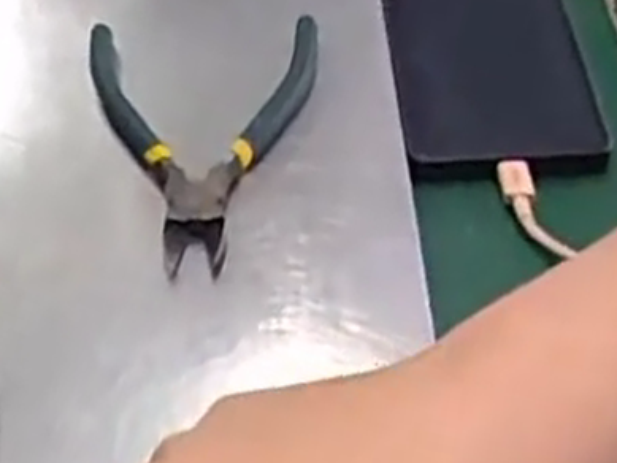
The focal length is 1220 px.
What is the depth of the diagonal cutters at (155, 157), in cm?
44.2
